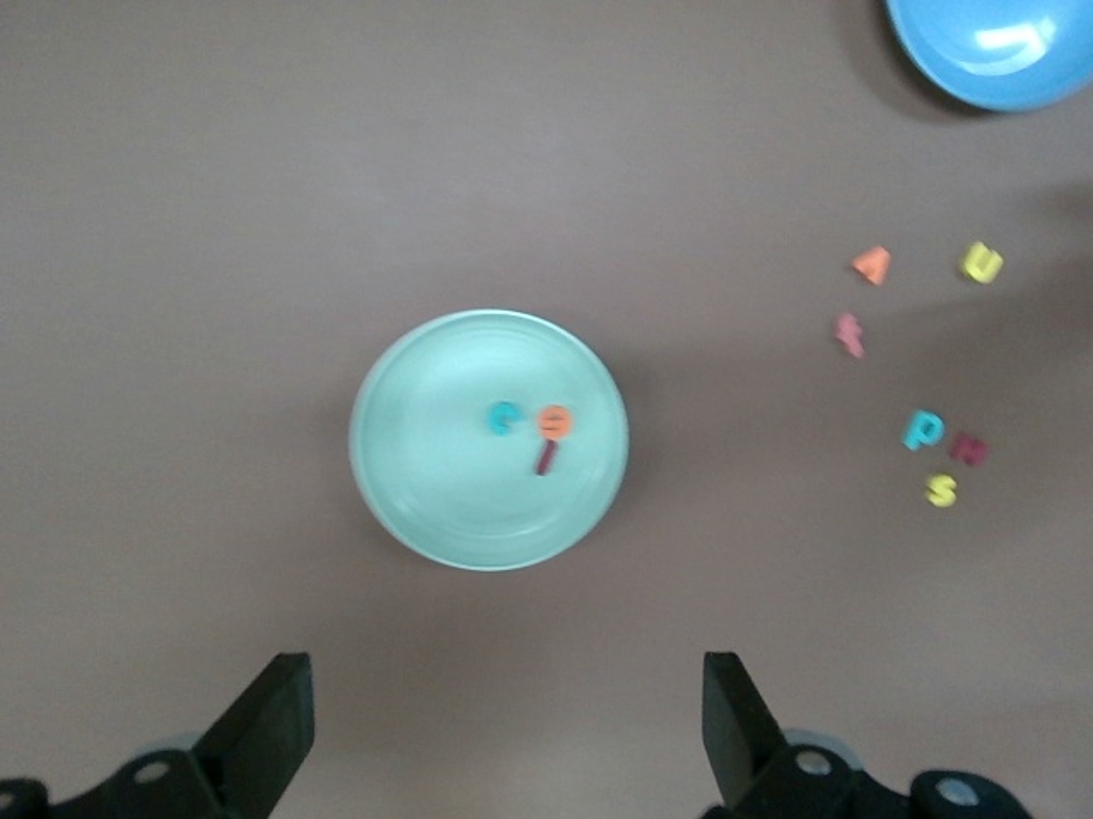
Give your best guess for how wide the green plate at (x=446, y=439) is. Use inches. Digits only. 7.9
